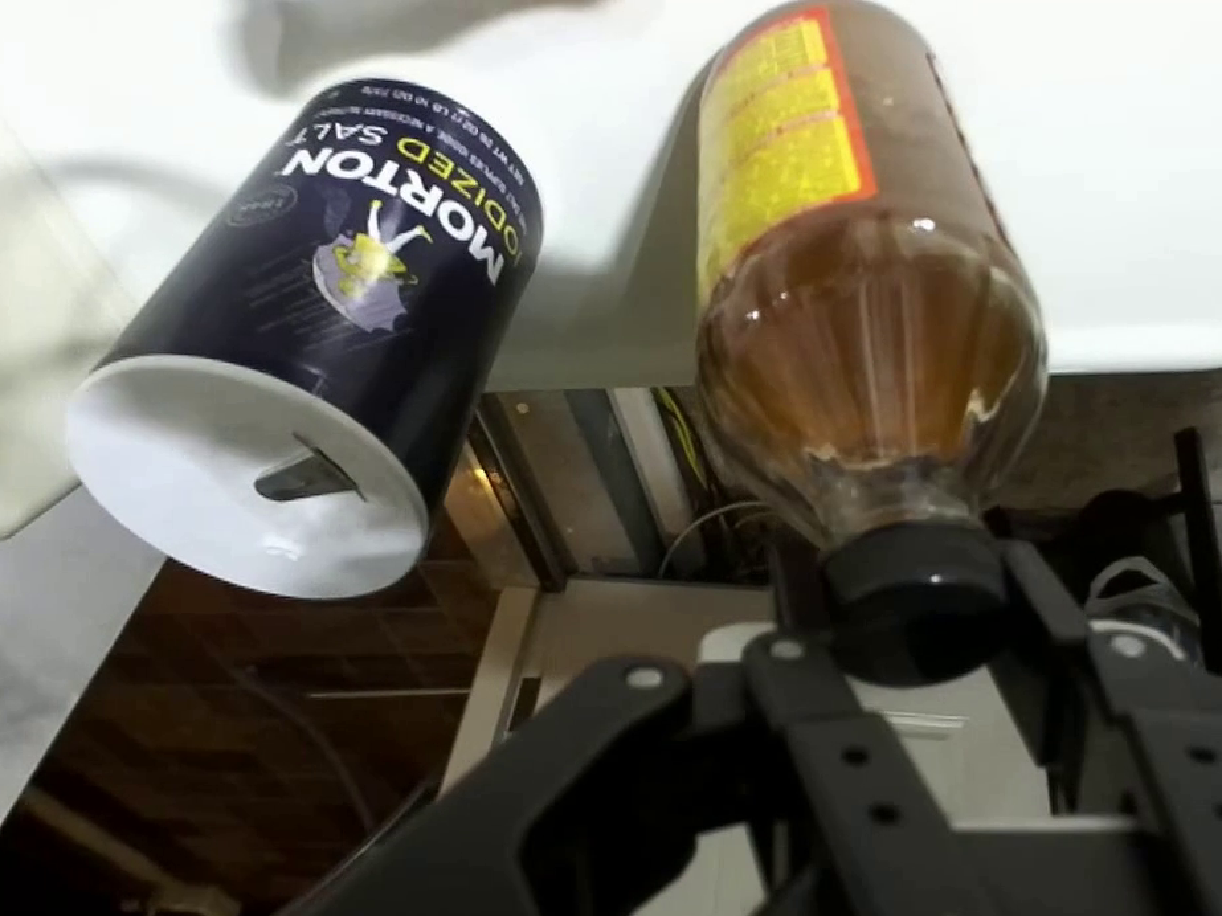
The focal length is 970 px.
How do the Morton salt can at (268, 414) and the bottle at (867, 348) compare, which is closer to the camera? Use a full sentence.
Of the Morton salt can at (268, 414) and the bottle at (867, 348), the lower depth value goes to the bottle.

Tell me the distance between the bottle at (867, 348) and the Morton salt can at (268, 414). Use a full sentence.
The bottle at (867, 348) and the Morton salt can at (268, 414) sit about 13.5 cm from each other.

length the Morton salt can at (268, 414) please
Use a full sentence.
In real life, the Morton salt can at (268, 414) is about 15.0 cm long.

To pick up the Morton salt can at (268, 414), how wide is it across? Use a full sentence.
The real-world width of the Morton salt can at (268, 414) is close to 8.0 cm.

